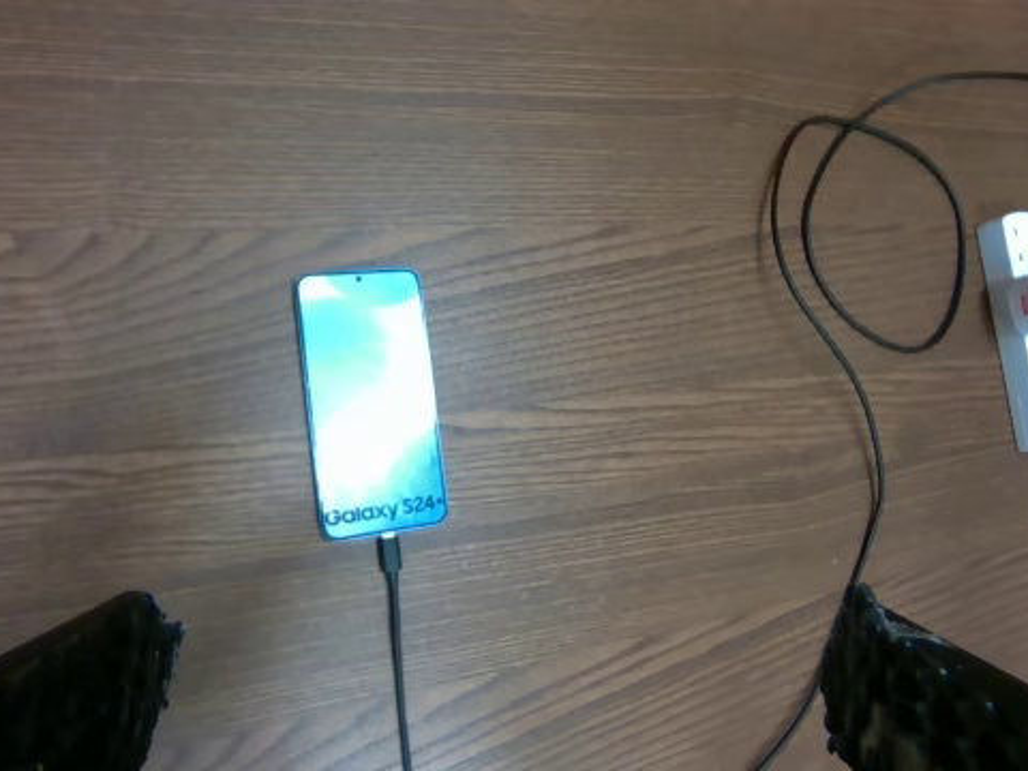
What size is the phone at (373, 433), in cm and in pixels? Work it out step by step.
True size ≈ 15.6 cm
Edges: (354, 271), (386, 533)
Apparent size = √((386 - 354)² + (533 - 271)²) = 264 px
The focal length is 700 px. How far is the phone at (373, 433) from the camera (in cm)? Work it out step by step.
Depth = focal length × true size / apparent size = 700 × 15.6 / 264 = 41.4 cm
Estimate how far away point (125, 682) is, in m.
0.086
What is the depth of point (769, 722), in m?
0.493
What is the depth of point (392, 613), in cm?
41.2
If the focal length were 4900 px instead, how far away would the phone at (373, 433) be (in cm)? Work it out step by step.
Depth = focal length × true size / apparent size = 4900 × 15.6 / 264 = 289.5 cm
